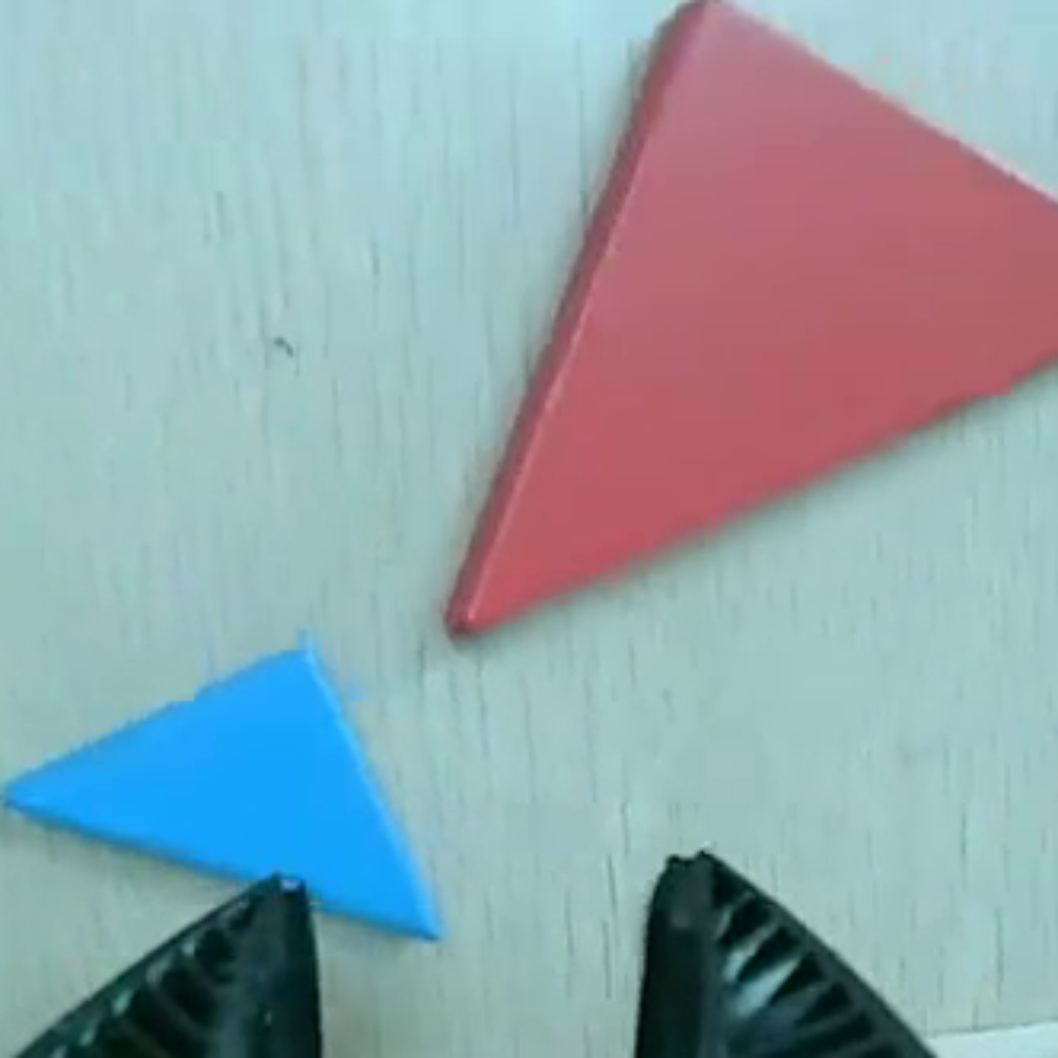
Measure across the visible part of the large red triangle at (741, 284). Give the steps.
Physical size ≈ 4.7 cm
Endpoints: (642, 75), (830, 472)
Apparent size = √((830 - 642)² + (472 - 75)²) = 439 px
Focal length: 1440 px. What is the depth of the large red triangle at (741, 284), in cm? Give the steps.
Distance from the camera = focal length · physical size / apparent size = 1440 · 4.7 / 439 = 15.4 cm
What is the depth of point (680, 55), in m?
0.152
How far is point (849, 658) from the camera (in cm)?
17.4
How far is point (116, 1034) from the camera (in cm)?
10.7
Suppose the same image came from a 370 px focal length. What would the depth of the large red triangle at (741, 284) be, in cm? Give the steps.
Distance from the camera = focal length · physical size / apparent size = 370 · 4.7 / 439 = 4.0 cm
